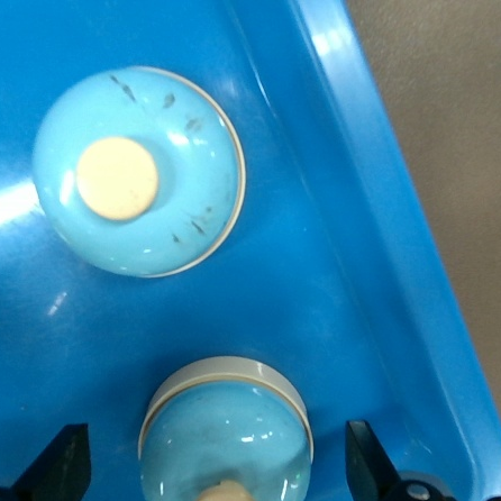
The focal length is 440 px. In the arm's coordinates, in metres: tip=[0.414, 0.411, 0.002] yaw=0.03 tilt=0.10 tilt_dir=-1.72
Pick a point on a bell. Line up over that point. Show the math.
Bell: at (224, 444)
Spot straight below the gripper: (217, 429)
Gap right in the picture: about 0.004 m
Gap up in the picture: about 0.014 m, after correcting for the viewing angle (in raw pixels, the point is below the landing spot)
Picture right, in the arm's axes = (cos(yaw), sin(yaw)) = (cos(0.03), sin(0.03)) = (1.000, 0.030)
Picture up, in the arm's axes = (-sin(yaw), cos(yaw)) = (-0.030, 1.000)
Move = gap right * picture right + gap up * picture up = 0.004 * (1.000, 0.030) + 0.014 * (-0.030, 1.000) = (0.004, 0.014) m
Target = tip + move = (0.414, 0.411) + (0.004, 0.014) = (0.418, 0.425) m
Length of the move = sqrt(0.004^2 + 0.014^2) = 0.015 m
Already lined up (within 0.02 m)? 0.015 < 0.02, so yes
